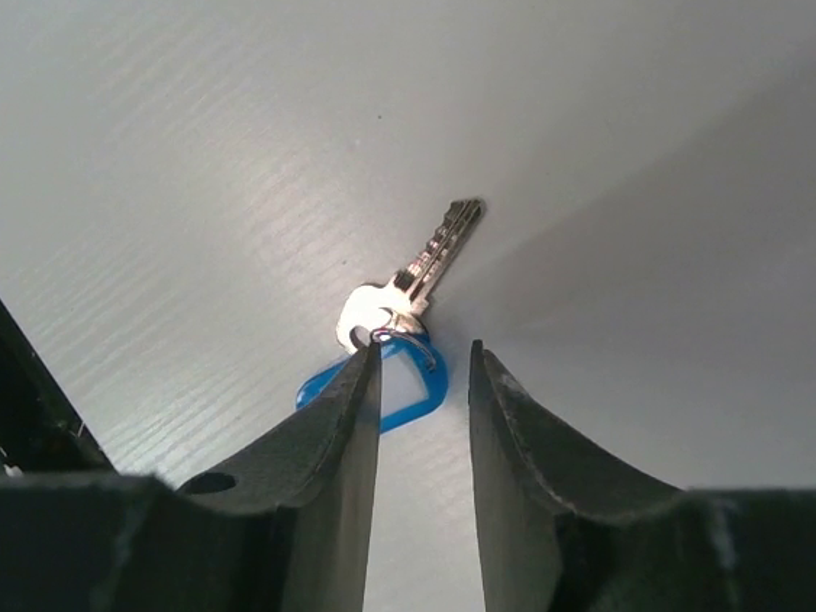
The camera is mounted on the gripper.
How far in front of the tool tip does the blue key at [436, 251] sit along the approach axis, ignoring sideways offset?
The blue key at [436, 251] is 26mm ahead.
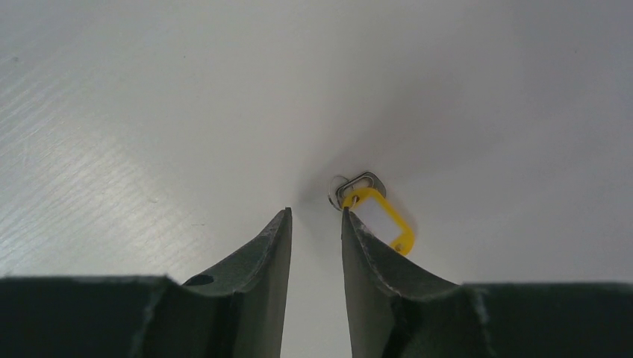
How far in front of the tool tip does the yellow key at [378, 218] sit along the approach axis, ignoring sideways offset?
The yellow key at [378, 218] is 10mm ahead.
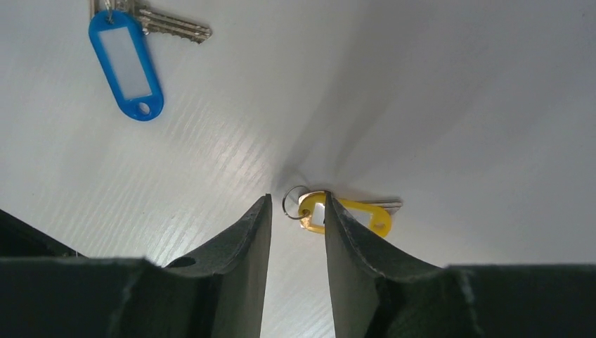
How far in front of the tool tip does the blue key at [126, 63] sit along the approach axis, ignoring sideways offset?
The blue key at [126, 63] is 43mm ahead.
